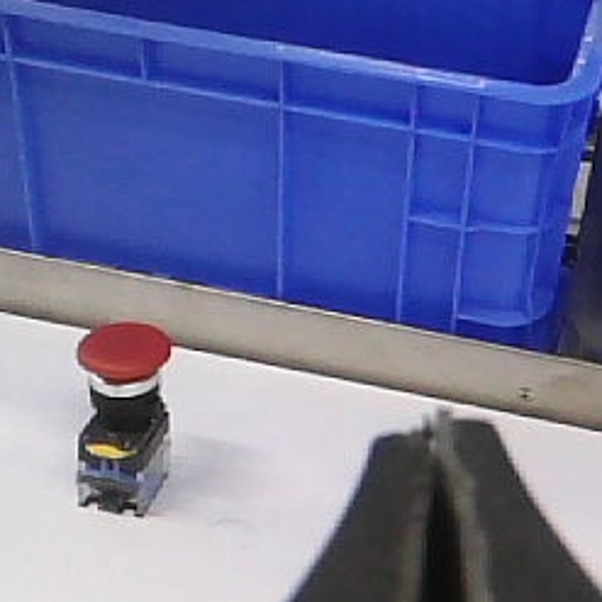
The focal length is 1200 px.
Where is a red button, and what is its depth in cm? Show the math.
Location: (120, 352)
Opposite edges: (79, 353), (169, 353)
Span in pixels = 169 - 79 = 90 px
True span ≈ 3.6 cm
Depth = focal length * true span / span in pixels = 1200 * 3.6 / 90 = 48.0 cm
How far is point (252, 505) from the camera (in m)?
0.529
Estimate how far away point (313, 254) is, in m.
0.610
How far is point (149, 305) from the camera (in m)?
0.634
